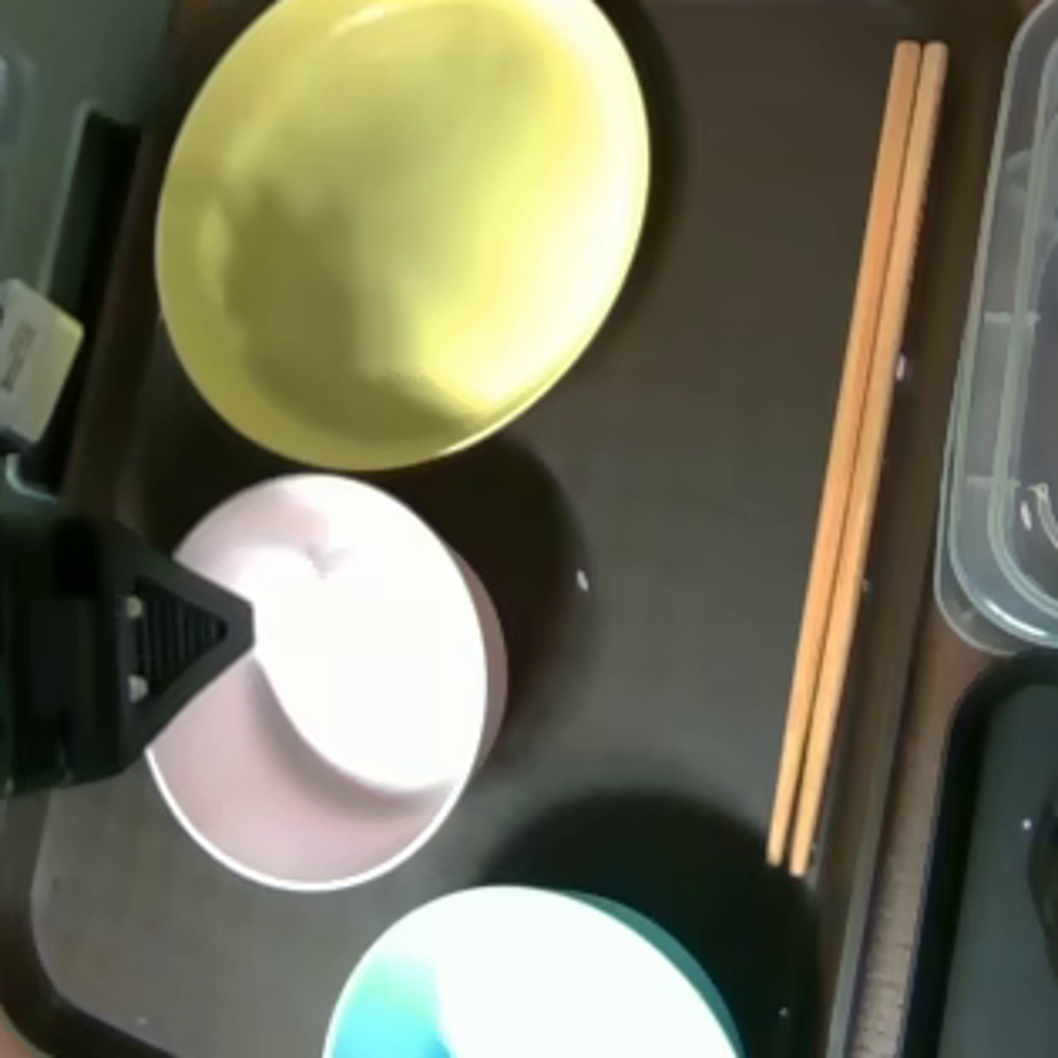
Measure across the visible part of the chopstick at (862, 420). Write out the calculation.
Real span ≈ 23.9 cm
Edge pixels: (790, 871), (922, 48)
Apparent span = √((922 − 790)² + (871 − 48)²) = 834 px
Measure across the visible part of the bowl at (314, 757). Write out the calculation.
Real span ≈ 11.8 cm
Edge pixels: (303, 888), (362, 486)
Apparent span = √((362 − 303)² + (888 − 486)²) = 406 px
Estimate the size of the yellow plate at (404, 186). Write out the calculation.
Real span ≈ 18.5 cm
Edge pixels: (208, 399), (597, 10)
Apparent span = √((597 − 208)² + (399 − 10)²) = 550 px
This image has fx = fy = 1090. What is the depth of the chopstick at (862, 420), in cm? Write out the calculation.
Depth = focal length × real span ÷ apparent span = 1090 × 23.9 ÷ 834 = 31.2 cm
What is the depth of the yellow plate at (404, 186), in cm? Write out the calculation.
Depth = focal length × real span ÷ apparent span = 1090 × 18.5 ÷ 550 = 36.7 cm
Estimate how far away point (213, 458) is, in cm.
39.9
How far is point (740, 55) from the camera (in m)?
0.344
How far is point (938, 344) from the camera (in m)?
0.305
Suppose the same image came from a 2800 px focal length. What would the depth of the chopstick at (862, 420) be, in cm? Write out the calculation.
Depth = focal length × real span ÷ apparent span = 2800 × 23.9 ÷ 834 = 80.2 cm
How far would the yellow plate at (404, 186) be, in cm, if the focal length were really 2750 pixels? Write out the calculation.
Depth = focal length × real span ÷ apparent span = 2750 × 18.5 ÷ 550 = 92.5 cm
